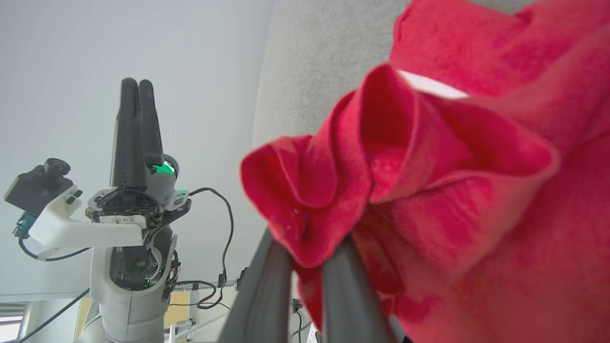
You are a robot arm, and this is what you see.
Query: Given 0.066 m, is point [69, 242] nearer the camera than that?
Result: Nope.
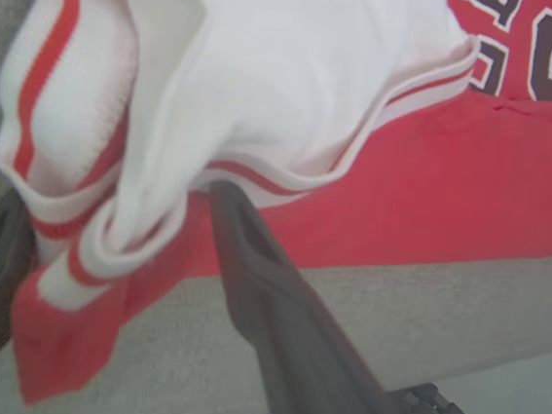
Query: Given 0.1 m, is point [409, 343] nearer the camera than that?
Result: Nope.
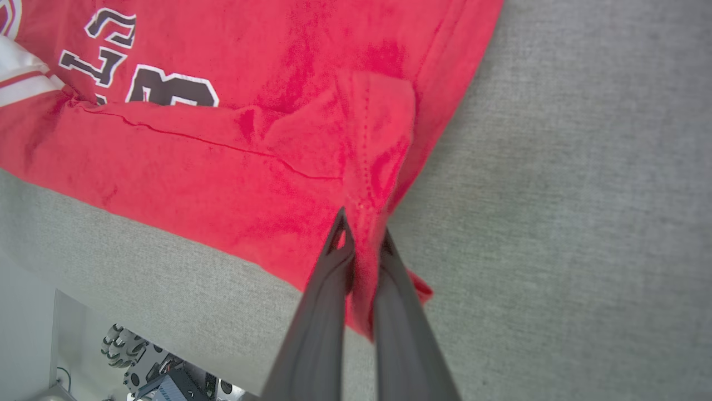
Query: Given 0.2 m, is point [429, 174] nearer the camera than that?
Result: Yep.
